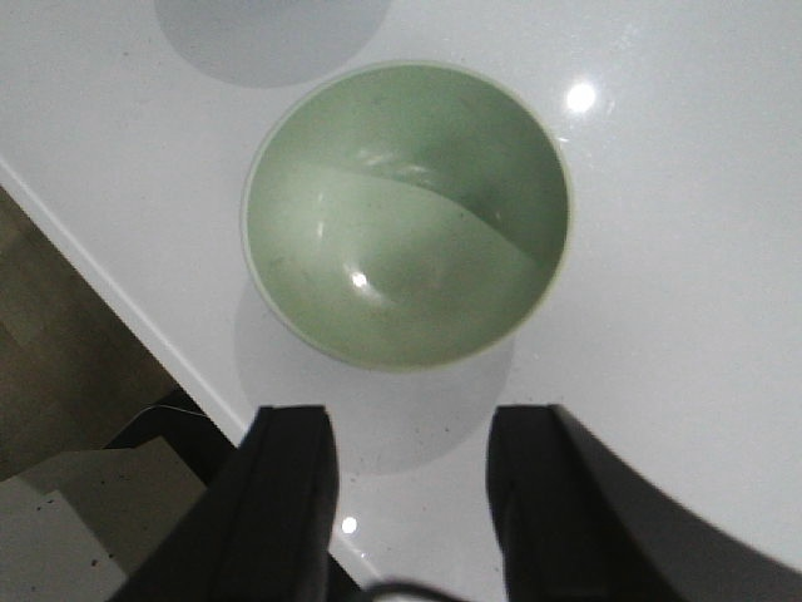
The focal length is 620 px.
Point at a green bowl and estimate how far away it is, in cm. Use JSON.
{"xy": [405, 216], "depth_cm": 29.8}
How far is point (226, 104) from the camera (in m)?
0.333
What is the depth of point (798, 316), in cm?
29.1
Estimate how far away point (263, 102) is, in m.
0.332
